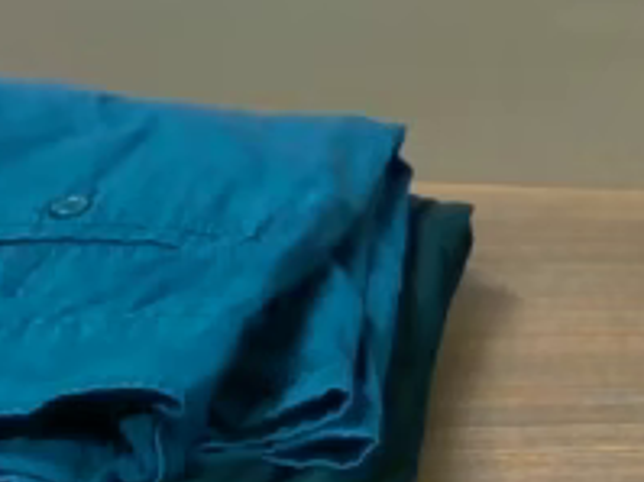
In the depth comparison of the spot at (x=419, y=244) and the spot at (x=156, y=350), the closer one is the spot at (x=156, y=350).
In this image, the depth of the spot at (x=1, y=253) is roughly 37.7 cm.
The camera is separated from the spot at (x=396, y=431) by 34.7 cm.
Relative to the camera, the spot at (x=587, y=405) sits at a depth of 41.5 cm.
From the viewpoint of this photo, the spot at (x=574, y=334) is 46.5 cm away.
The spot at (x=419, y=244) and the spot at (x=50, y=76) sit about 28.6 cm from each other.
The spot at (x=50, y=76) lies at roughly 64.1 cm from the camera.
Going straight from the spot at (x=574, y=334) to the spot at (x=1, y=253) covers 23.5 cm.
